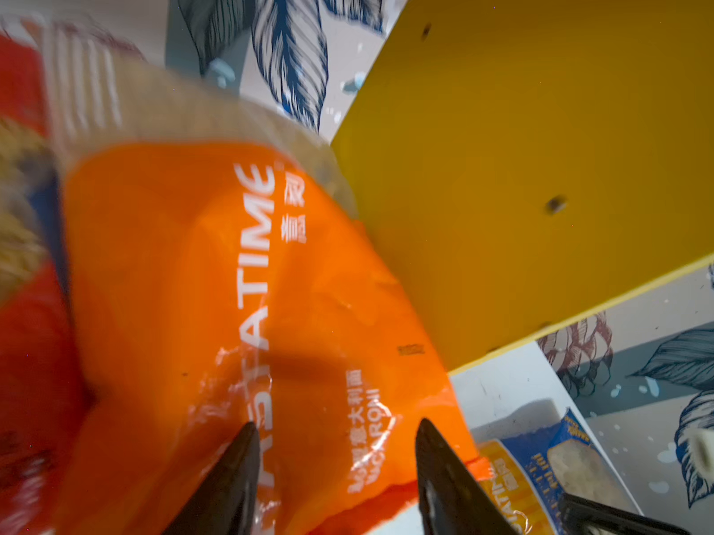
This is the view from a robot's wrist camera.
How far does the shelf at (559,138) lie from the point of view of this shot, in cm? around 12.0 cm
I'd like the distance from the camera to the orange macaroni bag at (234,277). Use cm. around 10.1 cm
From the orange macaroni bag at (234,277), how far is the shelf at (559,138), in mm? around 130 mm
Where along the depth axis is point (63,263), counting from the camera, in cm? around 10.5 cm
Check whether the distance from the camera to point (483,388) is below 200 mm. no
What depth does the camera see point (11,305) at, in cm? around 8.9 cm
